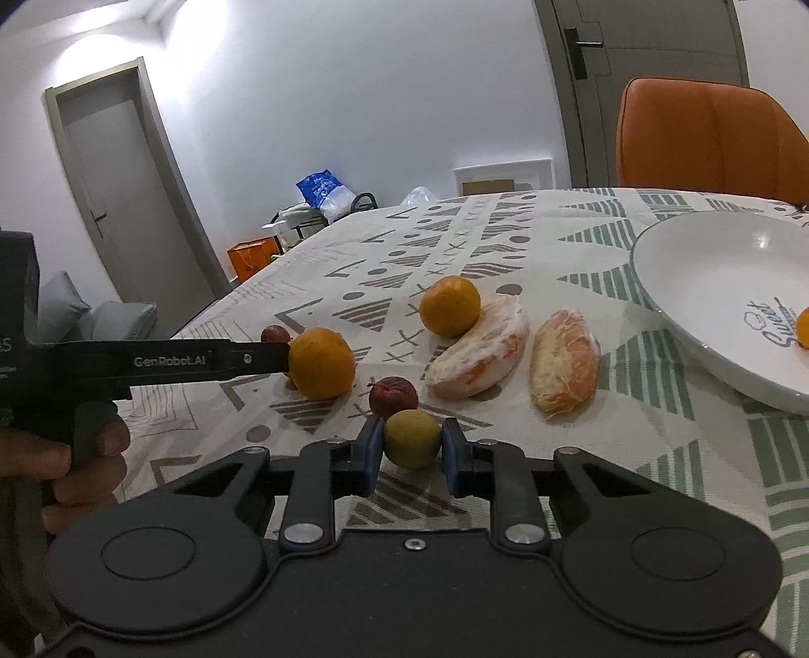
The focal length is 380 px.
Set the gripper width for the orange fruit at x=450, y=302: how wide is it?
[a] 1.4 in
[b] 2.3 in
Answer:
[a]
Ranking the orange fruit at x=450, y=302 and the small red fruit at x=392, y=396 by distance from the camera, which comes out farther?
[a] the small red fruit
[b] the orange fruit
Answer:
[b]
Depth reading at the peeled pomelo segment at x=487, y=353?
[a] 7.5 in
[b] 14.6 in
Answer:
[a]
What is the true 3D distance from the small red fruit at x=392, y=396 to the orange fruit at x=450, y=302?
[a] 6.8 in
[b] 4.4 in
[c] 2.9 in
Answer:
[c]
